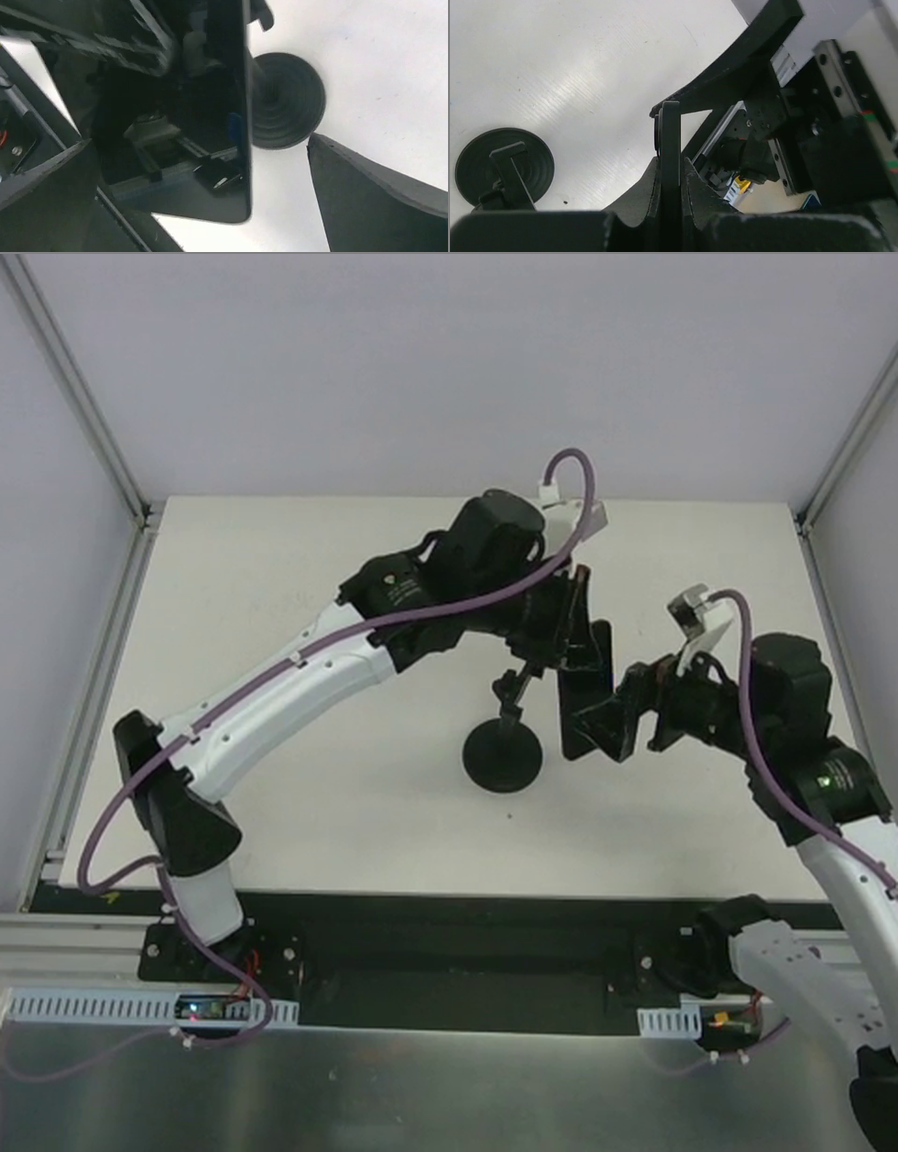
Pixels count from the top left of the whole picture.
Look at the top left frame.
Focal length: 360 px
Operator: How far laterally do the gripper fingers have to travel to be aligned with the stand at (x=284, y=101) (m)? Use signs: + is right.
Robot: 0.086
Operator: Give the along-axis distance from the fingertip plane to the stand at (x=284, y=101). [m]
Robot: 0.168
